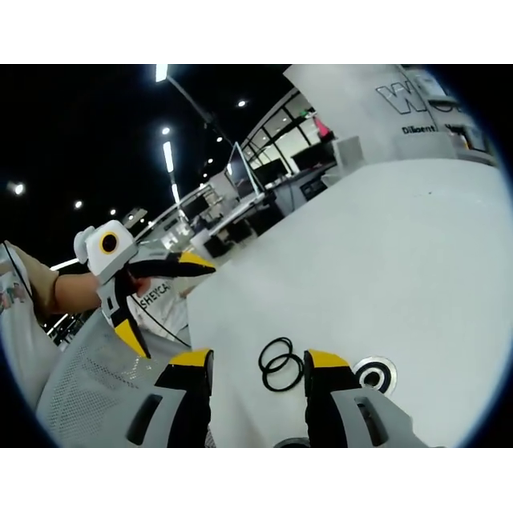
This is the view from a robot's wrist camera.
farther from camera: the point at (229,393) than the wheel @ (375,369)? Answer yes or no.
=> Yes
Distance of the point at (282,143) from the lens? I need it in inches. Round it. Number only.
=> 122
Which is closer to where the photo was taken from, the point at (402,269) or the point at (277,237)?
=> point at (402,269)
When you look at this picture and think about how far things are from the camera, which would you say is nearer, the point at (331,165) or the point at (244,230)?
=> point at (331,165)
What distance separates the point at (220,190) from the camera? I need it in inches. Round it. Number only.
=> 172
